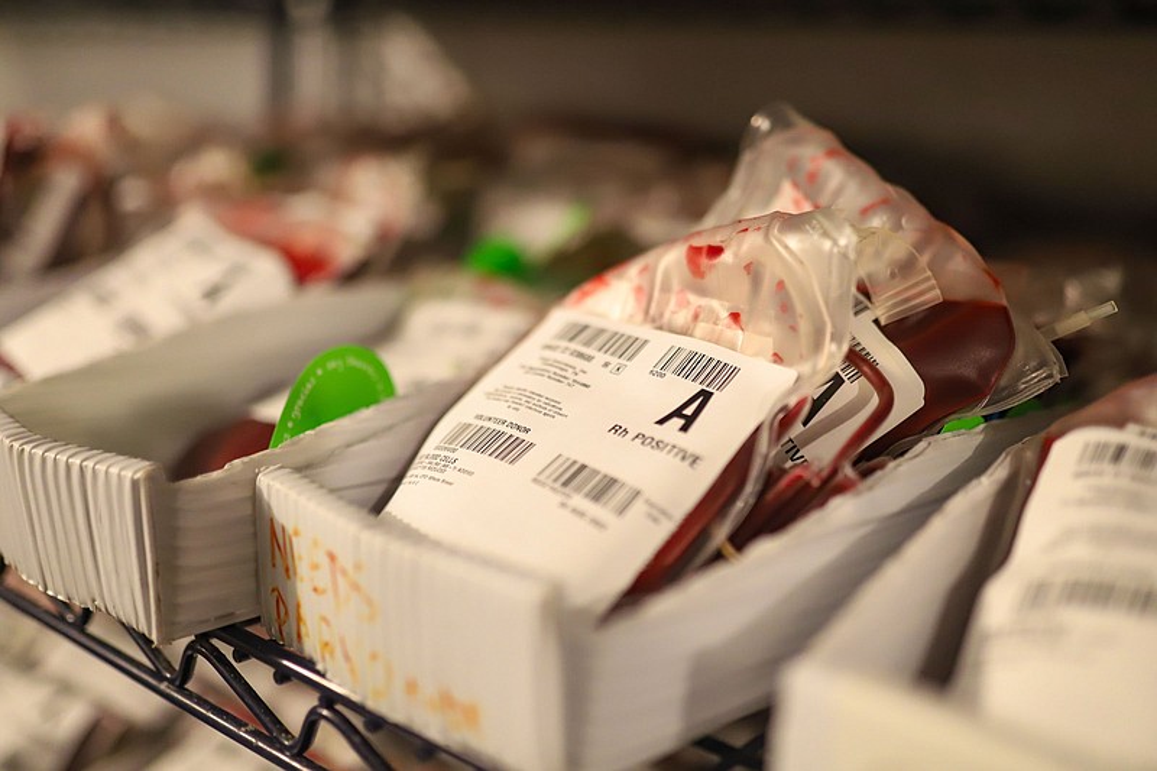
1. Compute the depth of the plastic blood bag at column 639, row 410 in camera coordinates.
about 0.481 m
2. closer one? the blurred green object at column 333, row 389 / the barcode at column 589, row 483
the barcode
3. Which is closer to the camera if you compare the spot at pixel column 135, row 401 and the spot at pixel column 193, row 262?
the spot at pixel column 135, row 401
